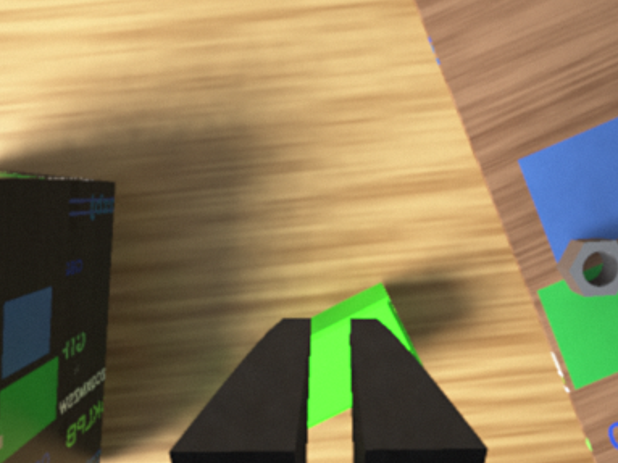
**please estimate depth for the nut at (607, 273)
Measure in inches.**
6.6 in

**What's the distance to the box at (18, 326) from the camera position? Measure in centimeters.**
13.3 cm

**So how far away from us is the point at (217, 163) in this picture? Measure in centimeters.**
17.9 cm

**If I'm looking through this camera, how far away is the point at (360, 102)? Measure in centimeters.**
17.4 cm

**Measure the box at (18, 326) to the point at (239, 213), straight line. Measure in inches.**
3.0 in

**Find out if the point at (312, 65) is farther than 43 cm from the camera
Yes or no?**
no

